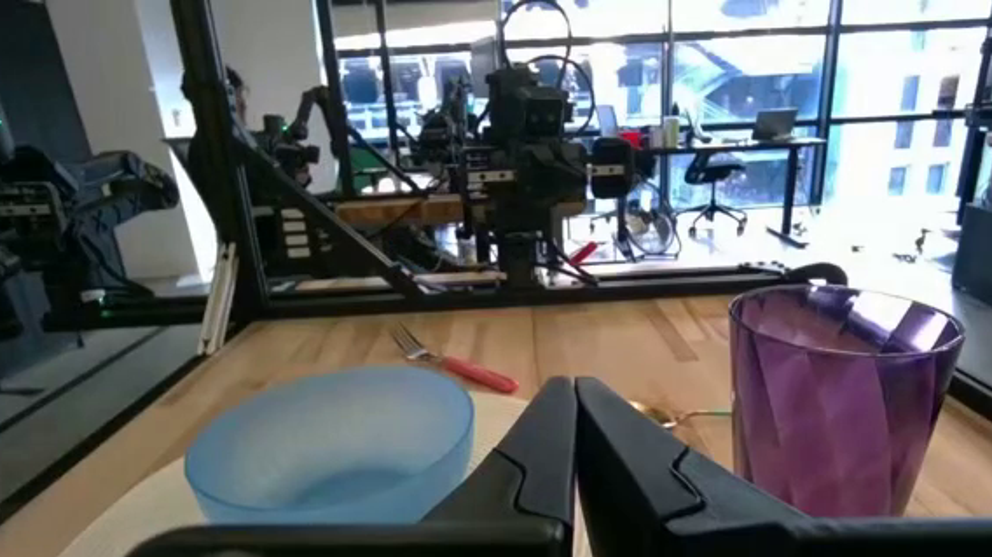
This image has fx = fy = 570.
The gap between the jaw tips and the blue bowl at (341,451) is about 35.3 centimetres.
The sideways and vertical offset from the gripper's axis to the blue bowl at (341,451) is 14.9 centimetres left and 18.8 centimetres down.
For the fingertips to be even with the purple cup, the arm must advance 8.1 centimetres.
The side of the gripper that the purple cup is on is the right.
